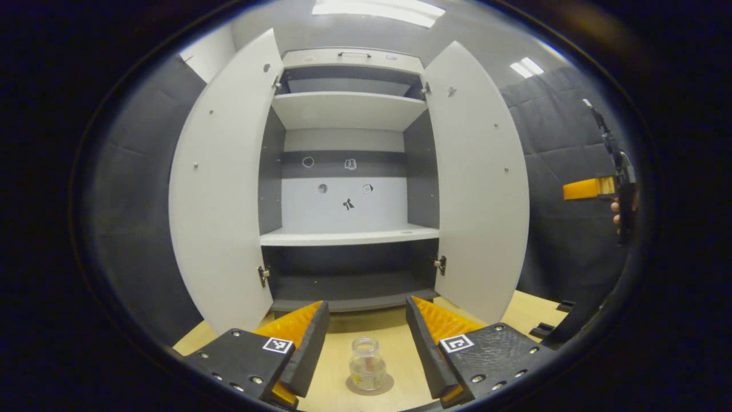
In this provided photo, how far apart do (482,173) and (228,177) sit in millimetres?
494

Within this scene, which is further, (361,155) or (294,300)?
(361,155)

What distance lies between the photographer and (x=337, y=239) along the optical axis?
41.2cm

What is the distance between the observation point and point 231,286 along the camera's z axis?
23.5 centimetres

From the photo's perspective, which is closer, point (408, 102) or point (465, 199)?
point (465, 199)

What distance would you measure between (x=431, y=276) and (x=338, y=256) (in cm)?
35.6

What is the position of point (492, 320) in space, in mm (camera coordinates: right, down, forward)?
(265, 265, 240)

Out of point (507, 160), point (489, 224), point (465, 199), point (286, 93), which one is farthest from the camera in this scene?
point (286, 93)

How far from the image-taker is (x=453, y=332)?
3.05 inches

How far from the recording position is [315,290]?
1.675 feet

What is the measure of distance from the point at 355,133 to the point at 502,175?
609 mm

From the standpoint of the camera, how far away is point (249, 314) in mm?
260

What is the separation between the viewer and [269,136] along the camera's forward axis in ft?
1.542

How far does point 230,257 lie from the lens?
0.256 meters

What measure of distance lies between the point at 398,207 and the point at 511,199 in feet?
1.717

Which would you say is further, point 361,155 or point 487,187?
point 361,155

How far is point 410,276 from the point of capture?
61.5cm

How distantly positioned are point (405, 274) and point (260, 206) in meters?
0.550

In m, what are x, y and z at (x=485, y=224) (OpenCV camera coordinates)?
(0.242, 0.035, 0.309)

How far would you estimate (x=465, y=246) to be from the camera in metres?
0.367

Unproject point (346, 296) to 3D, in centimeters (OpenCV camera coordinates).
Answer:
(-5.4, 29.5, 48.3)

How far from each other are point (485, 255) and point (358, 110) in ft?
2.010

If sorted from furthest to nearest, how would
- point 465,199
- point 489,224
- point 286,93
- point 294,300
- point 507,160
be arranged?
point 286,93 → point 294,300 → point 465,199 → point 489,224 → point 507,160
